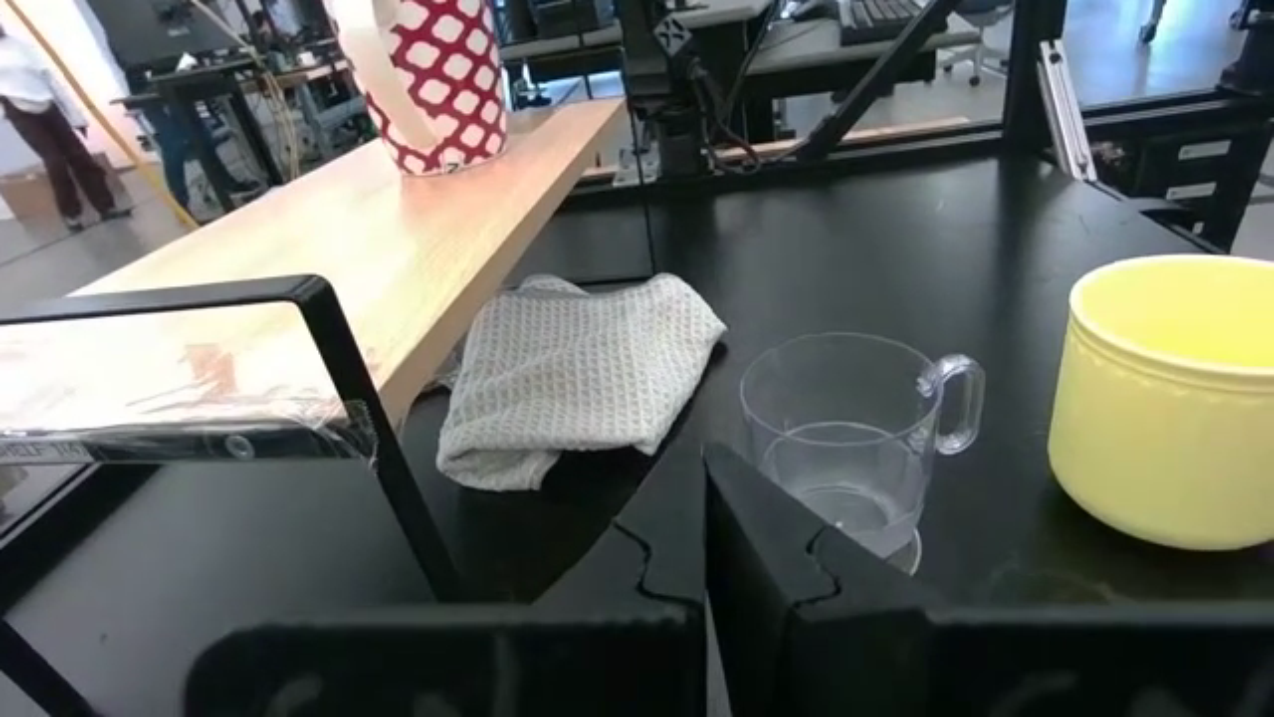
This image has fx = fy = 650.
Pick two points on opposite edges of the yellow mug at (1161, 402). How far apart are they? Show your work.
True size ≈ 11.2 cm
Edges: (1161, 257), (1161, 542)
Apparent size = 542 - 257 = 285 px
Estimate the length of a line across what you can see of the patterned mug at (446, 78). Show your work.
True size ≈ 7.2 cm
Edges: (364, 89), (498, 72)
Apparent size = sqrt((498 - 364)^2 + (89 - 72)^2) = 135 px
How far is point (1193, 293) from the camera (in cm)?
25.4
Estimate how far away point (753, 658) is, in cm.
7.3
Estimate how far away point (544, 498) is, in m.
0.329
